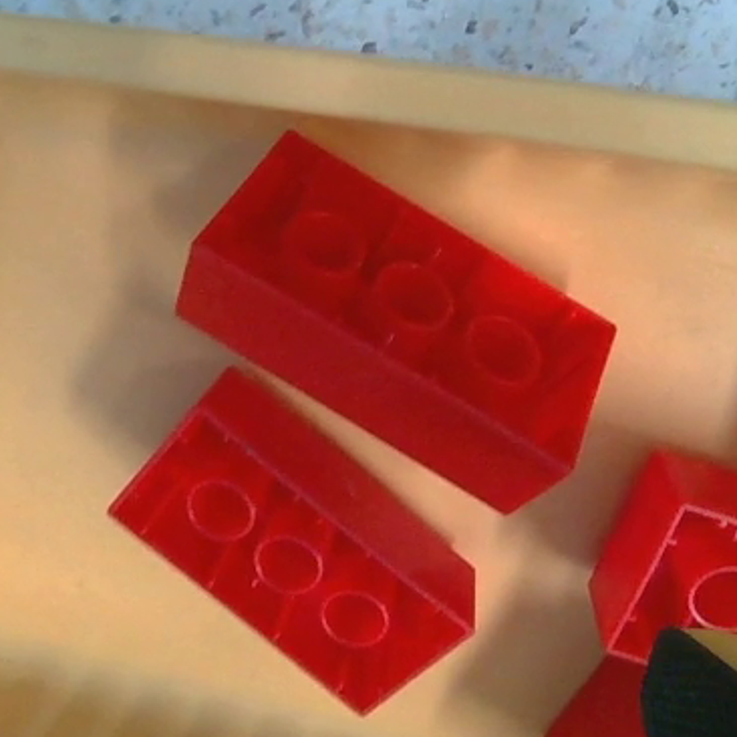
true length of the small red plastic brick located at x=323, y=272 (millimetres):
64
true width of the small red plastic brick located at x=323, y=272 (millimetres):
35
the small red plastic brick located at x=323, y=272 depth estimate (millimetres):
119
